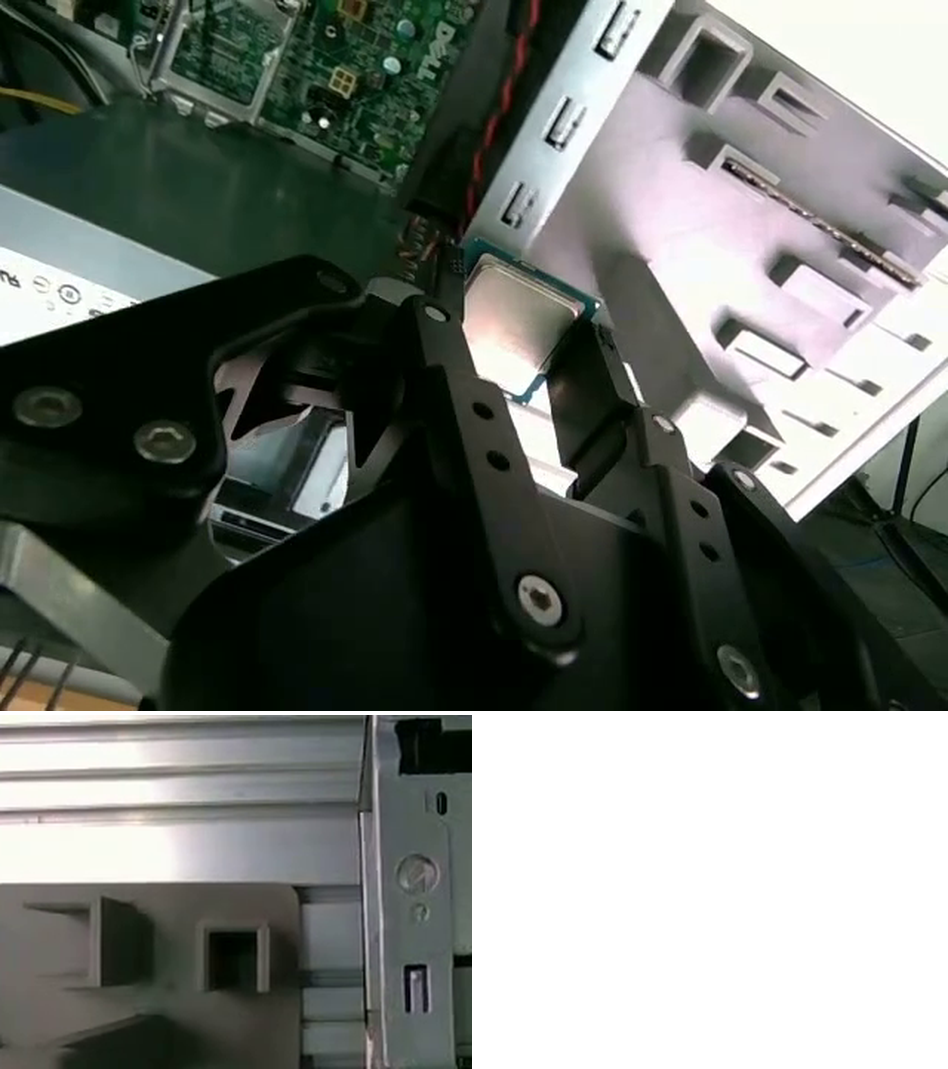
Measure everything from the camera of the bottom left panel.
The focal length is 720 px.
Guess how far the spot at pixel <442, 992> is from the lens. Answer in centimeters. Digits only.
16.0
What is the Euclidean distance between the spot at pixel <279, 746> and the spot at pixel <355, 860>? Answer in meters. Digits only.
0.065
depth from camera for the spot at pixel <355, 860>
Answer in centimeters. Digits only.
33.6
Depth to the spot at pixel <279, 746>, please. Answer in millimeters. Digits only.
347
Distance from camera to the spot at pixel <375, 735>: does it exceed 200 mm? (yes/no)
no
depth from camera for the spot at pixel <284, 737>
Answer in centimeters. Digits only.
34.7
